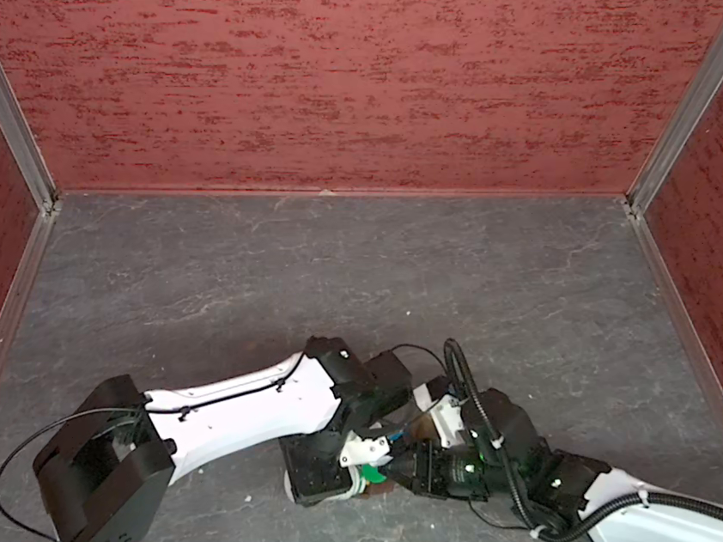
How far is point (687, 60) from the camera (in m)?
1.039
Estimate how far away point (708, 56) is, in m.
1.011
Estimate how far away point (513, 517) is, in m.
0.856
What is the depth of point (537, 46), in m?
1.008
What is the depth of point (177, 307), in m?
1.073
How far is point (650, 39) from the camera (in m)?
1.007
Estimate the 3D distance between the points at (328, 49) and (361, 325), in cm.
45.9
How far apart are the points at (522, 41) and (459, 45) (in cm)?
10.0
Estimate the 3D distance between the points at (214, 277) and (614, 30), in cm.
77.8
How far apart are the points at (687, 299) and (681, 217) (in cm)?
15.0
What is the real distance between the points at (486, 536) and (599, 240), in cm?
61.3
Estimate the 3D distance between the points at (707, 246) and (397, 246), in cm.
53.2
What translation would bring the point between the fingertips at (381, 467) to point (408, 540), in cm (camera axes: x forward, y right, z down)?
1.3, 3.7, 10.3
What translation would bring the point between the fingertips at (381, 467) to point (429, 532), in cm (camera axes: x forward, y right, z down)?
2.1, 6.7, 9.5
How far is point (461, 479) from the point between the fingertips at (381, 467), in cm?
13.0
